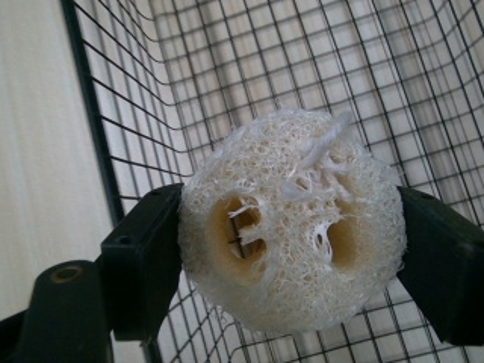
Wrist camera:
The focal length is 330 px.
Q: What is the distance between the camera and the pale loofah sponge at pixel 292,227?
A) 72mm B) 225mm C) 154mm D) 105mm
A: A
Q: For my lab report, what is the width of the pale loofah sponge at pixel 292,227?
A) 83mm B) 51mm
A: B
